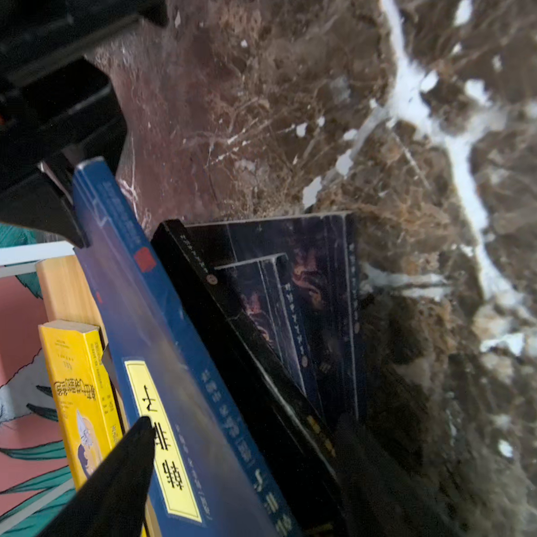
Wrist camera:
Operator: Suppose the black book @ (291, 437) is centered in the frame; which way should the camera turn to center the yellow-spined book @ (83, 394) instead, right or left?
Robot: left
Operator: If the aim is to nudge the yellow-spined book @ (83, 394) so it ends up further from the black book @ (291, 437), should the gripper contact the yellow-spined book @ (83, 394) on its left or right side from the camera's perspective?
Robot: right
